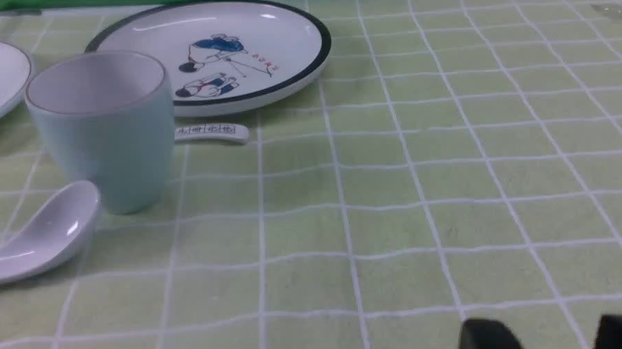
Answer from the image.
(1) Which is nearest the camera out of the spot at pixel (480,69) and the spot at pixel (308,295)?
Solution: The spot at pixel (308,295).
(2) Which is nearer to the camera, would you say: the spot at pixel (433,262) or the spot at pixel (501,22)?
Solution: The spot at pixel (433,262).
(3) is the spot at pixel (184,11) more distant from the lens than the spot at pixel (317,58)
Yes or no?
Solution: Yes.
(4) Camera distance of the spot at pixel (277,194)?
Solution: 0.366 meters.
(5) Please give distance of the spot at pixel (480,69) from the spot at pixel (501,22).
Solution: 0.088 meters.
